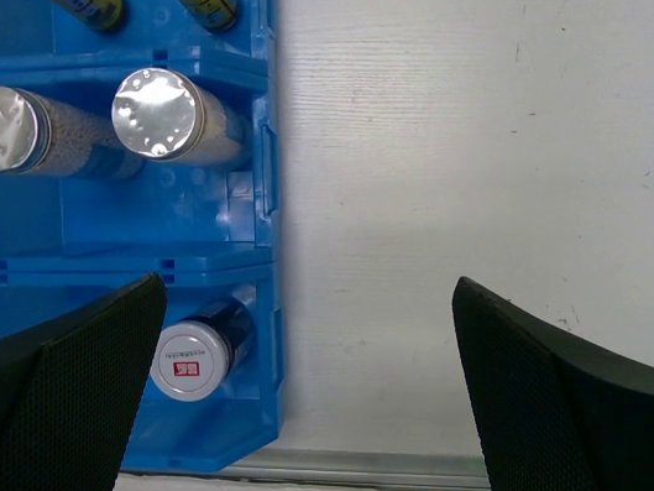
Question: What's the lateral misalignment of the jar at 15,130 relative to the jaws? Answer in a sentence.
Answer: The left/right displacement of the jar at 15,130 relative to the tool tip is 7.9 inches to the left.

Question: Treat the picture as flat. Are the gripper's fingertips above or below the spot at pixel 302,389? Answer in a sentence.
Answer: In the picture, the gripper's fingertips are above the spot at pixel 302,389.

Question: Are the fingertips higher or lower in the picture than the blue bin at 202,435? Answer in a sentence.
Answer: In the picture, the fingertips appear higher than the blue bin at 202,435.

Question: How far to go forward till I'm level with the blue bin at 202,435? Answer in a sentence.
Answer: Measured along the approach axis, the fingertips are short of the blue bin at 202,435 by 1.5 inches.

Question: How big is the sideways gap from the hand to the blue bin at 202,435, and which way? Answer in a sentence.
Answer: Taken left-right from the claw, the blue bin at 202,435 is located 3.8 inches to the left.

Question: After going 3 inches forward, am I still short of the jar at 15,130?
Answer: Yep

